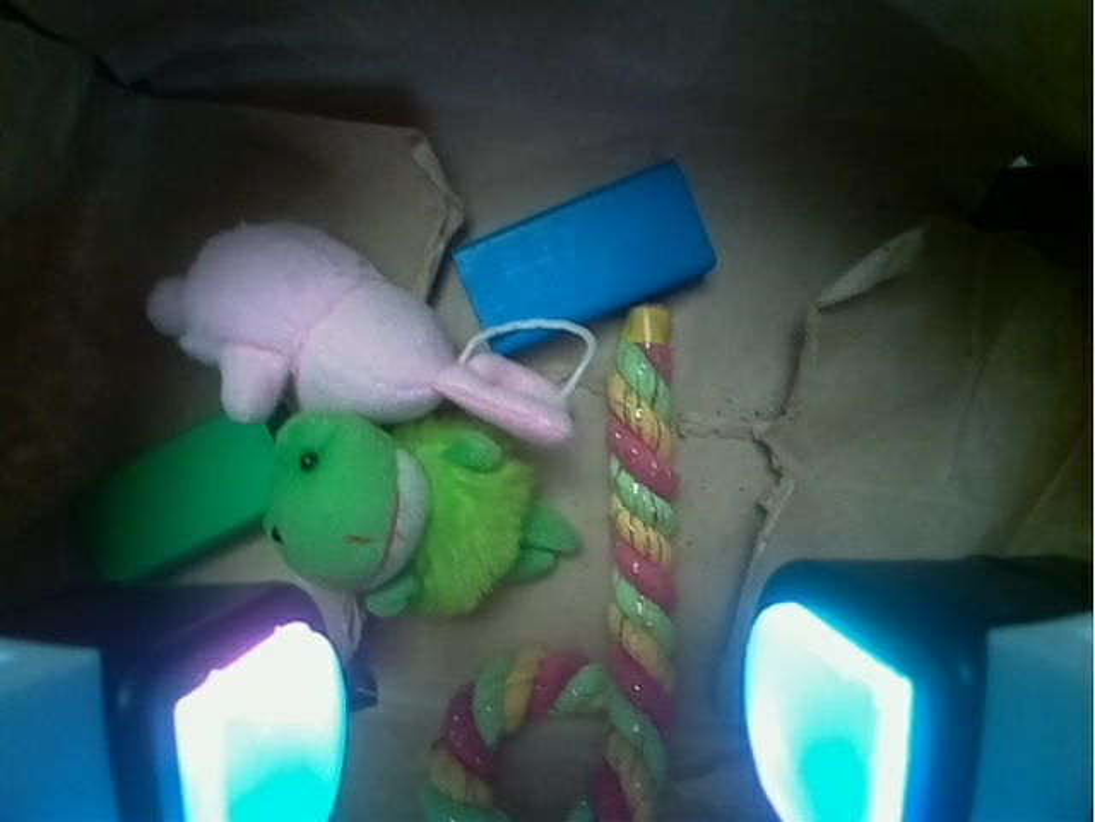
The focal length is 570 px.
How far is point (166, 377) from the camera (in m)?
0.17
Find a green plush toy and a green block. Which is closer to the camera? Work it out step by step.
Green plush toy: pixel (404, 514), depth ≈ 12.6 cm
Green block: pixel (171, 507), depth ≈ 15.7 cm
Depths: 12.6 < 15.7
Closer: green plush toy
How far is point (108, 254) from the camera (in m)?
0.17
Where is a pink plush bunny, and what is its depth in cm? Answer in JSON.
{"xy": [334, 341], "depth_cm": 12.8}
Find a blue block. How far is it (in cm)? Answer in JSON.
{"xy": [582, 257], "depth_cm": 15.5}
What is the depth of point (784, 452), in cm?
16.5
